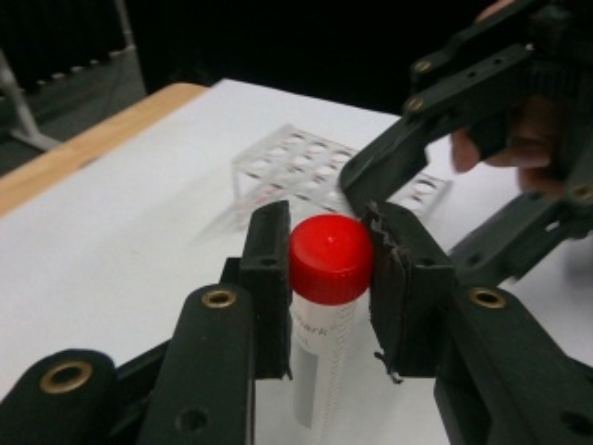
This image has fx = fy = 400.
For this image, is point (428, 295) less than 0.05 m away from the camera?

No

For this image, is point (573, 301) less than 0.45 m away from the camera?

Yes

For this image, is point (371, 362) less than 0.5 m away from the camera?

Yes

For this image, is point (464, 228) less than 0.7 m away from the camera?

Yes

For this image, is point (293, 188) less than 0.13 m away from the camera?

No

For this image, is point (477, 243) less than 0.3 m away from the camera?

Yes

